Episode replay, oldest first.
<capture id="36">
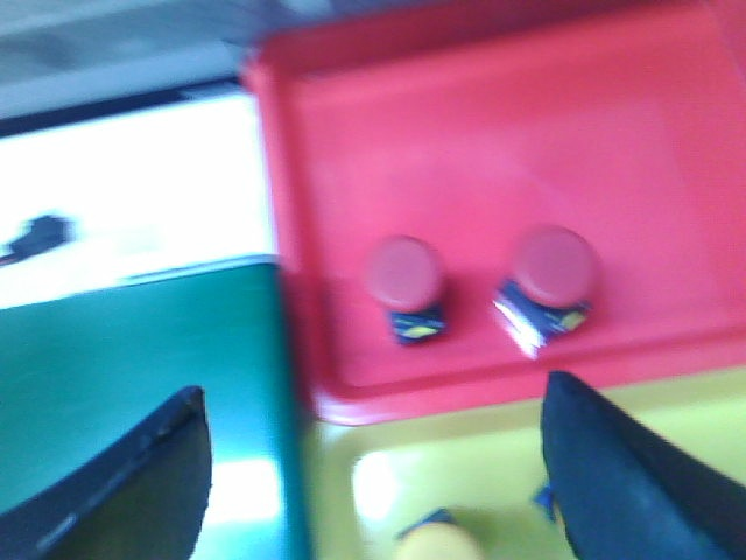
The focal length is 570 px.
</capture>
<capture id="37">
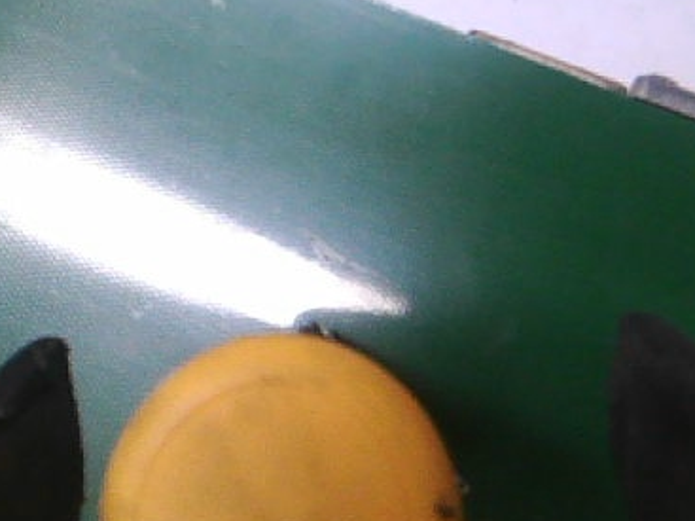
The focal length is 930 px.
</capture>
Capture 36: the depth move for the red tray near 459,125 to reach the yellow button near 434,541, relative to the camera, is closer
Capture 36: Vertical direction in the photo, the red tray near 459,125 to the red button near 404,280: down.
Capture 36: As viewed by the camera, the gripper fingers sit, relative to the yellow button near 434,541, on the left.
